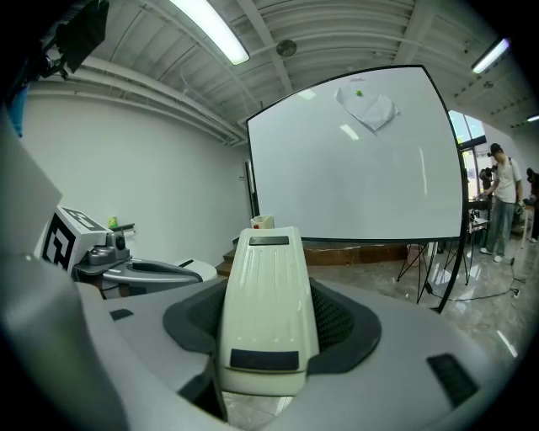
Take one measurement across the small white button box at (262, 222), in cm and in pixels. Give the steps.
Physical size ≈ 14.8 cm
Edge pixels: (251, 222), (274, 222)
Apparent size = 274 - 251 = 23 px
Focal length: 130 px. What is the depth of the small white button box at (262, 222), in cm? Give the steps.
Depth = focal length × physical size / apparent size = 130 × 14.8 / 23 = 83.7 cm
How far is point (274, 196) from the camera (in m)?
0.824
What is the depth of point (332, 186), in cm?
60.3
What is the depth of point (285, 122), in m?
0.678
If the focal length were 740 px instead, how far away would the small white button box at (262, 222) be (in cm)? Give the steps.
Depth = focal length × physical size / apparent size = 740 × 14.8 / 23 = 476.2 cm
